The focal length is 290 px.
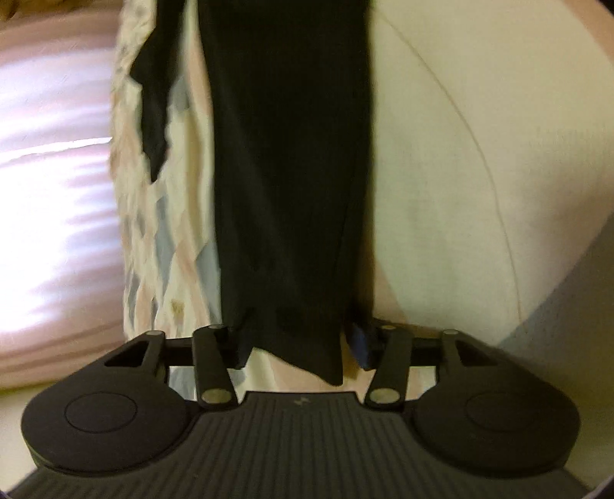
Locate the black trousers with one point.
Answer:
(288, 153)

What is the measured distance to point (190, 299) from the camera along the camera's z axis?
33.4 cm

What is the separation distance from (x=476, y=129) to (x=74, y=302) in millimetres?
1993

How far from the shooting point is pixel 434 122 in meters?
0.083

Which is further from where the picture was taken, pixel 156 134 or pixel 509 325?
pixel 156 134

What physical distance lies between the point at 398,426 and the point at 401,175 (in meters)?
0.083

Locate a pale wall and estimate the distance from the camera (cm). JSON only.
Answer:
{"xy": [480, 134], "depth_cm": 7.1}

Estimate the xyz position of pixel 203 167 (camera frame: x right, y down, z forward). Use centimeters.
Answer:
(-9.1, -7.0, 23.6)

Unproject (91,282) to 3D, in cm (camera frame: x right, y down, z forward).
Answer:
(-133.4, 22.3, 140.5)

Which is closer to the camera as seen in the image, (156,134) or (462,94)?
(462,94)

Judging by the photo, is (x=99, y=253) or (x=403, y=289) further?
(x=99, y=253)

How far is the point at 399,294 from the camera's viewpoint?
0.358 feet

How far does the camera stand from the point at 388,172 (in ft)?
0.335

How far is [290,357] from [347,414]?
0.103 m

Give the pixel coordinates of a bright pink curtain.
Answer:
(50, 172)

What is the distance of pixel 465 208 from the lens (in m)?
0.082

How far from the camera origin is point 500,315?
0.076 meters

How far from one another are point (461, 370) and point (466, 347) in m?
0.020

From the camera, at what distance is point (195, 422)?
5.1 cm

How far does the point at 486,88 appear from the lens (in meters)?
0.064
